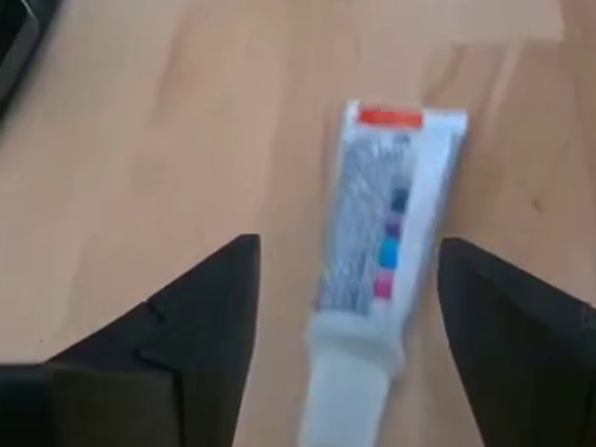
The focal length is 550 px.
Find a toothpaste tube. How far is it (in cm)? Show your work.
Pixel: (376, 236)
Opposite edges: (321, 275), (419, 291)
Apparent span = sqrt((419 - 321)**2 + (291 - 275)**2) = 99 px
True span ~ 2.3 cm
Distance from the camera = focal length * true span / apparent span = 550 * 2.3 / 99 = 12.8 cm
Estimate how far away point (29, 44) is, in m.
0.207
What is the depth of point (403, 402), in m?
0.128
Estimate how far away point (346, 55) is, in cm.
19.0
